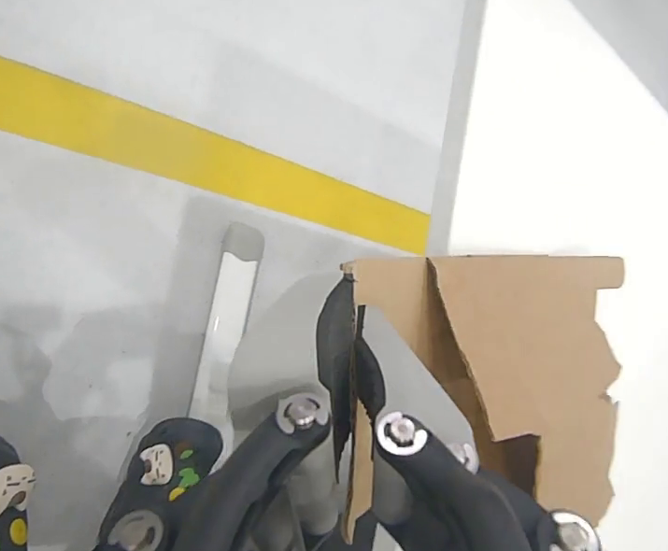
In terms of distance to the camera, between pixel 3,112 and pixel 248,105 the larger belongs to pixel 248,105.
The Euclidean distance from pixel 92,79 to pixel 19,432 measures 52.0 centimeters.
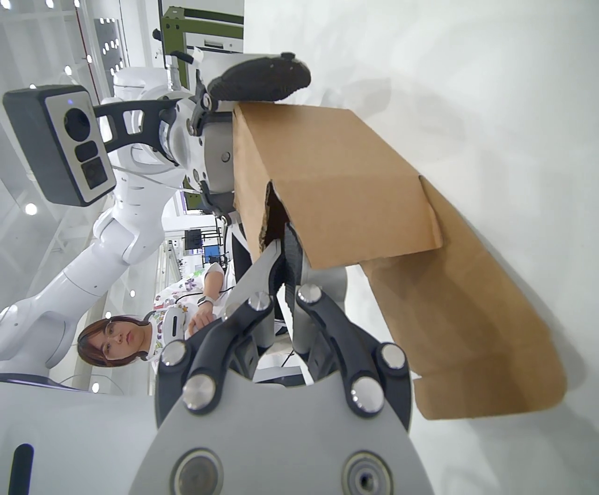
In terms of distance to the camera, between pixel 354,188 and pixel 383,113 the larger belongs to pixel 383,113.
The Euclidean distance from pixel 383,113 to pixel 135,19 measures 615.3 centimeters.
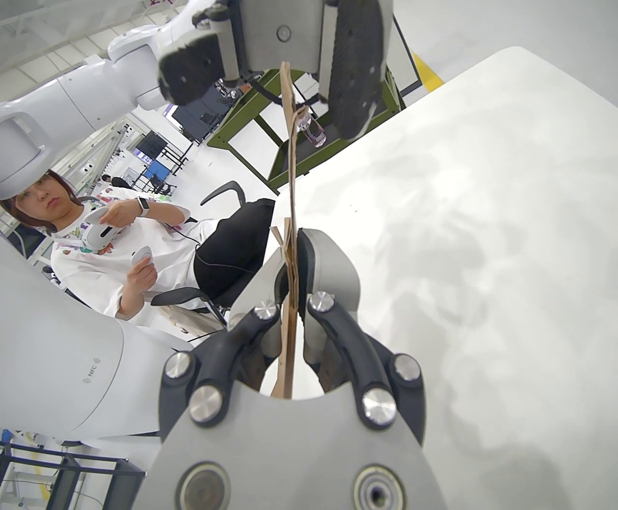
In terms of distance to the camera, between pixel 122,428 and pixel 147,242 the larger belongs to pixel 147,242.
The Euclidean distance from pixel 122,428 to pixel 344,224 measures 54.1 centimeters.
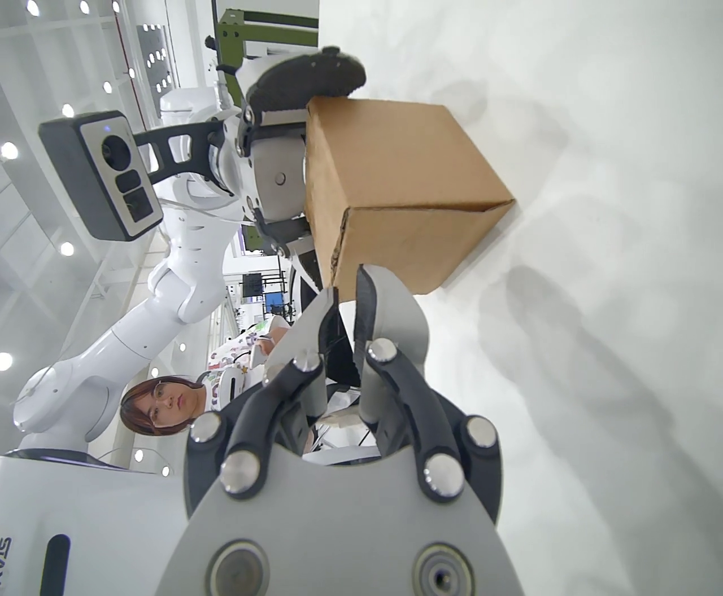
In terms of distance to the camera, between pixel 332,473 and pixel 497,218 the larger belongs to pixel 497,218.
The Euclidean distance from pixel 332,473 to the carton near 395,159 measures 12.1 centimeters.
